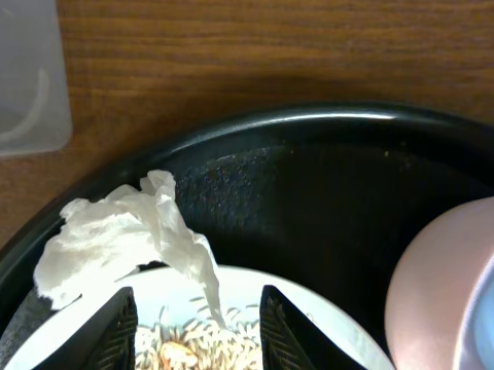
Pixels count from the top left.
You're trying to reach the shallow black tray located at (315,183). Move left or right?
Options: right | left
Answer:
right
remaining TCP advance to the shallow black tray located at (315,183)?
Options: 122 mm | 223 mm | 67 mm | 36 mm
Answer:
67 mm
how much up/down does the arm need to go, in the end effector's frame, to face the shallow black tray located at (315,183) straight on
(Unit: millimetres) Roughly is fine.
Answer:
up by 6 mm
